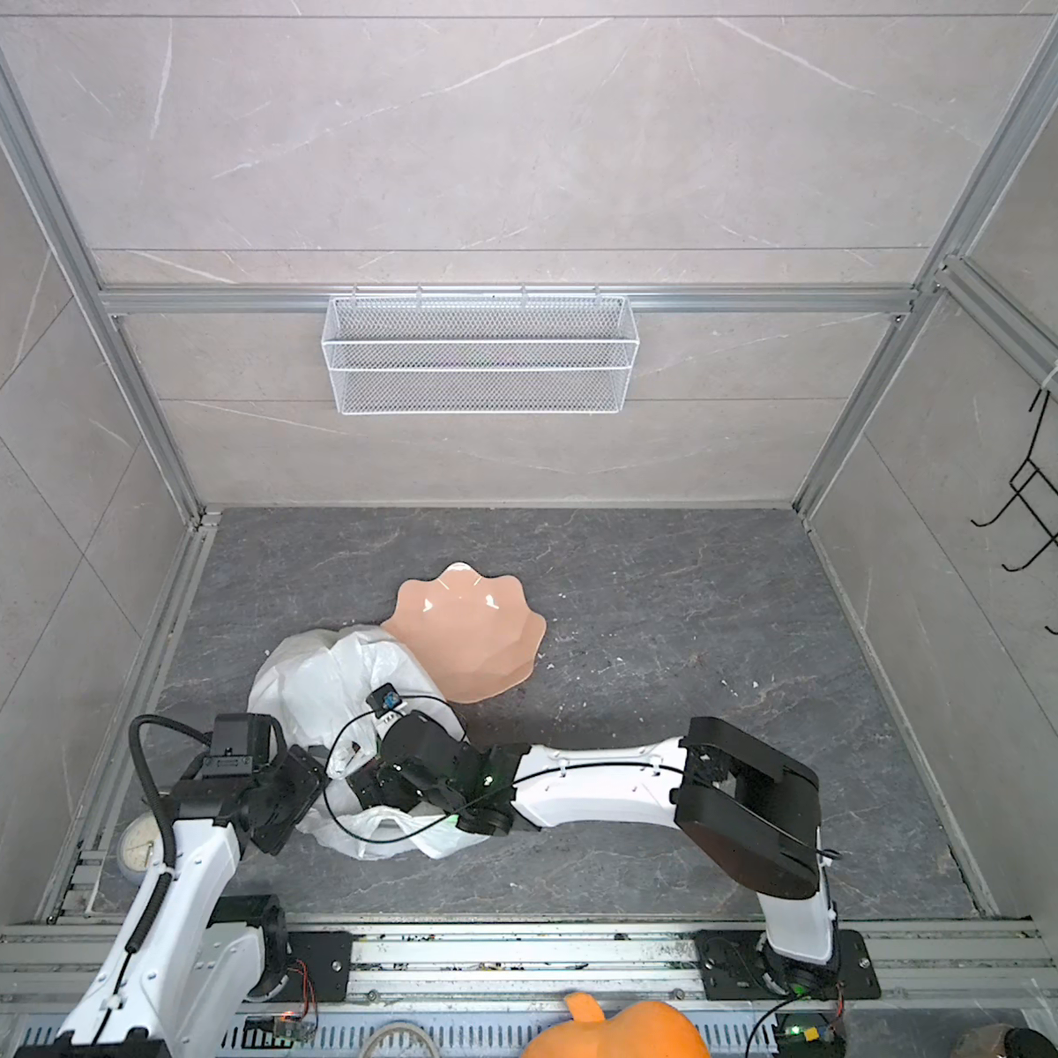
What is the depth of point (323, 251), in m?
0.889
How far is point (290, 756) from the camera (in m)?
0.770
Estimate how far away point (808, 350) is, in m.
1.015
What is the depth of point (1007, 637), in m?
0.830
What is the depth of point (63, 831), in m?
0.900
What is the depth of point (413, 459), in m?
1.179
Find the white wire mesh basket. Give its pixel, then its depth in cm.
(562, 361), 89.7 cm
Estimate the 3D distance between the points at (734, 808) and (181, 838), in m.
0.453
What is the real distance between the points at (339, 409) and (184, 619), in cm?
44.8
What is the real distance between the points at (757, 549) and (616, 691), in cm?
41.5
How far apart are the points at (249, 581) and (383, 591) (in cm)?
24.0
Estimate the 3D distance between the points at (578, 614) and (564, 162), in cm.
65.1
